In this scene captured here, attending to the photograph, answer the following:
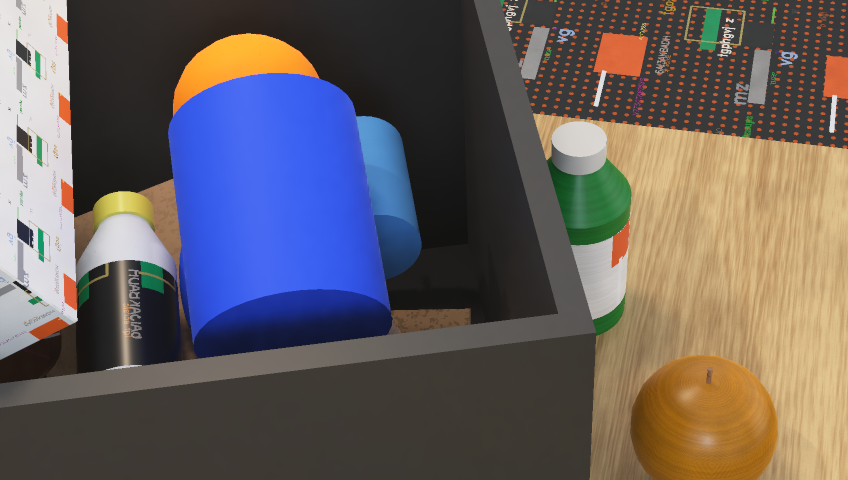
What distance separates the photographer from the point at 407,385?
2.248 feet

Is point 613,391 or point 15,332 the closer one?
point 15,332

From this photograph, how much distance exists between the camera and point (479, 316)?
989 millimetres

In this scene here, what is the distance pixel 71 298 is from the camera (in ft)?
2.288

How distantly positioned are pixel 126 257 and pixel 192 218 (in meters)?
0.065

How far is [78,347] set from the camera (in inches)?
30.35

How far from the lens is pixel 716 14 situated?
2.633 meters

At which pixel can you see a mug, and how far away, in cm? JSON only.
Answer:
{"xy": [275, 217], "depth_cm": 71.5}

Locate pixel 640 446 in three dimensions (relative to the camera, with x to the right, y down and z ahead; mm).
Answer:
(112, 107, 866)

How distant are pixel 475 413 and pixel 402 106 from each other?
0.964ft

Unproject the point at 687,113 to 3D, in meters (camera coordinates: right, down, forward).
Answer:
(0.386, -0.186, 2.459)

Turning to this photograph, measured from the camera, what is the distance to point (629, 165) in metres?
1.086

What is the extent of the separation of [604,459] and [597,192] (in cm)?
14.5

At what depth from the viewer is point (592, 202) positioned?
914 millimetres

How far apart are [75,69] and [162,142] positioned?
6.9 cm

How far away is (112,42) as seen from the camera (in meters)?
0.898

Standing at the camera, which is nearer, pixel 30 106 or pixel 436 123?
pixel 30 106

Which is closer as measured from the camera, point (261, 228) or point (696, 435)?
point (261, 228)
